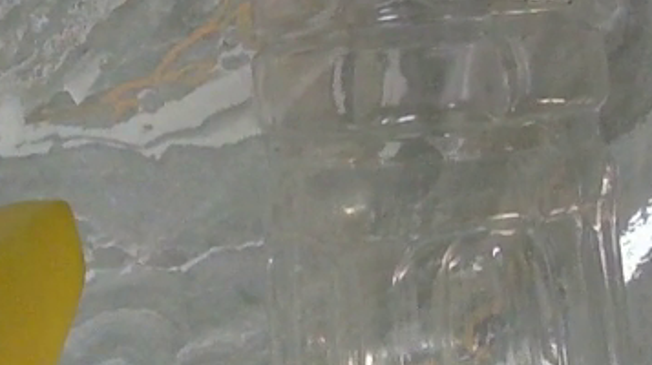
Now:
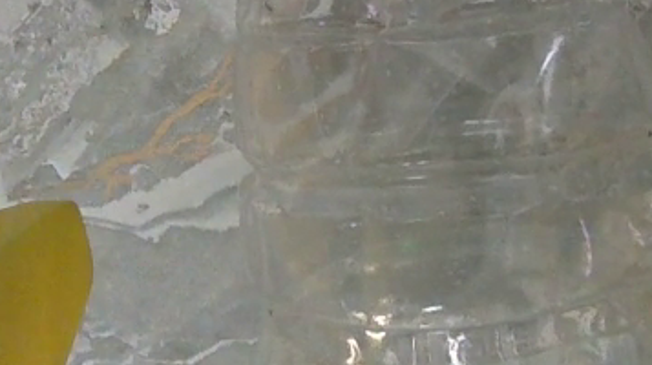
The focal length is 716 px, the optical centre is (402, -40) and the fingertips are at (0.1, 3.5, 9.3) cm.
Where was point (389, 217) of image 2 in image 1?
[370, 55]
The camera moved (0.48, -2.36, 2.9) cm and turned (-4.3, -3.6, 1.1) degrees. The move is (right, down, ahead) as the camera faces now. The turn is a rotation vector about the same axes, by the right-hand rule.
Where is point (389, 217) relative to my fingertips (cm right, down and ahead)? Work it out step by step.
Same point in image 1: (370, 55)
Lens distortion: small
Without the rotation = (370, 55) rotated by (4.3, 3.6, -1.1) degrees = (416, 1)
Shift in y = 1 - 217 = -216 px
Pixels from centre = 1 - (-40) = 41 px
Depth = (focal length * move down - pixels from centre * move ahead) / shift = (716 * (-2.36) - 41 * 2.9) / (-216) = (-1689.76 - 118.9) / (-216) = -1808.66 / (-216) = 8.4 cm
Right of the camera = (x - centre x) * depth / focal length = (389 - 402) * 8.4 / 716 = -0.2 cm
Down from the camera = (y - centre y) * depth / focal length = (217 - (-40)) * 8.4 / 716 = 3.0 cm
Offset = (right, down, depth) - fingertips = (-0.2, 3.0, 8.4) - (0.1, 3.5, 9.3) = (-0.3, -0.5, -0.9) cm
Would closing now pinch that exact spot? yes
